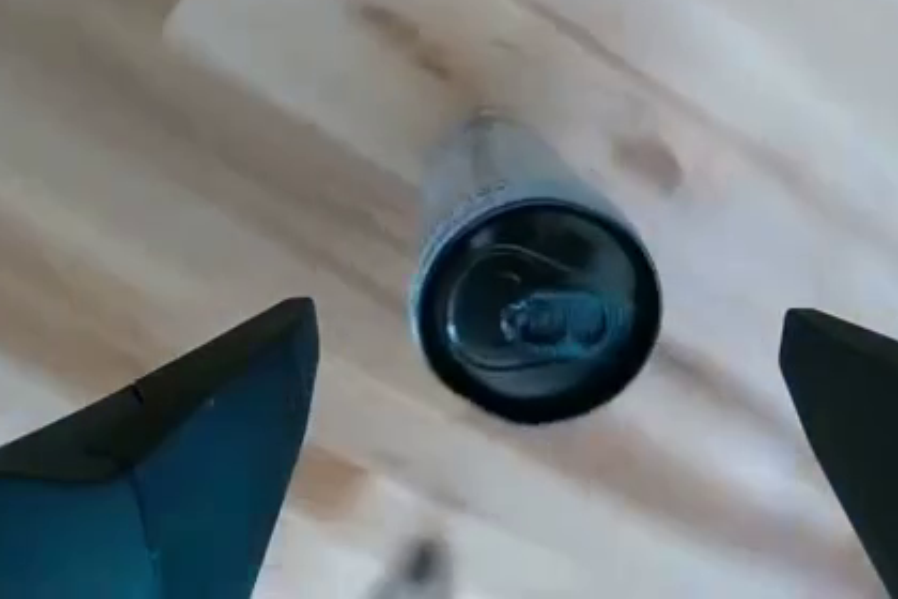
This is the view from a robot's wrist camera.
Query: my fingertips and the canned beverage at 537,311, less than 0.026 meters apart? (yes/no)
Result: no
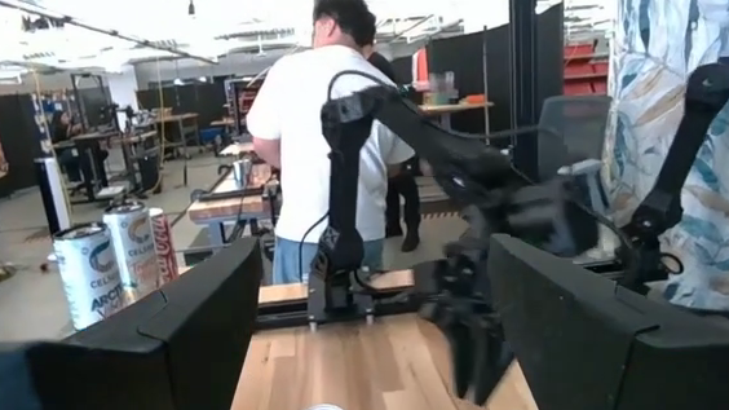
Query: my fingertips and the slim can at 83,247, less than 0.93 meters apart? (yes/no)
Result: yes
